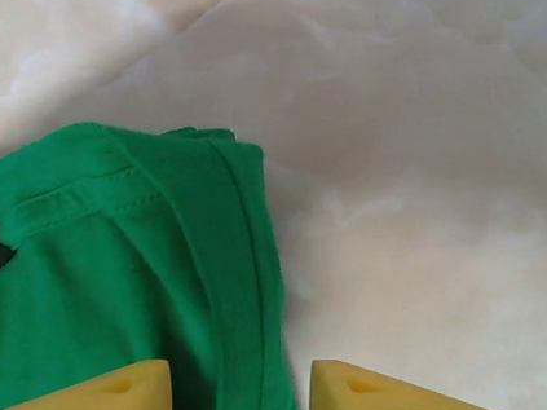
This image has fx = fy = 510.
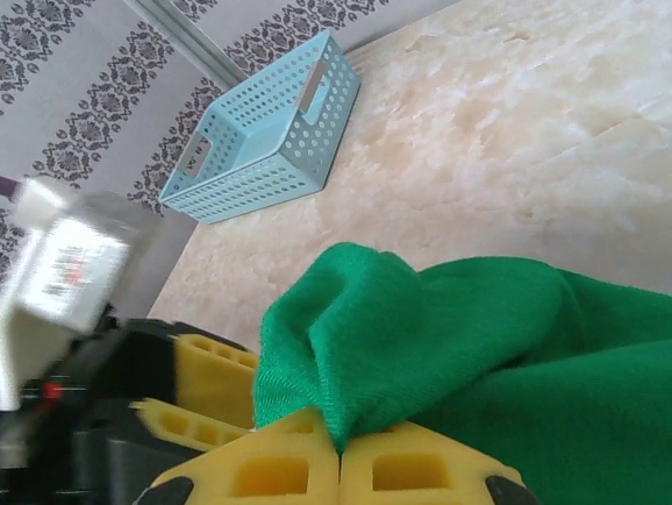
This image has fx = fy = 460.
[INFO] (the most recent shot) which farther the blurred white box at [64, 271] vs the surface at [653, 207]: the surface at [653, 207]
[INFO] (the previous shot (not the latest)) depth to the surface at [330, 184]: 150 millimeters
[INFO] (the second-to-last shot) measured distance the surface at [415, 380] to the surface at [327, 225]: 50 millimeters
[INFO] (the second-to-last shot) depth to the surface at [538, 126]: 138 millimeters
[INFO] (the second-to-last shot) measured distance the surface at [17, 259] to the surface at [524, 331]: 146 millimeters
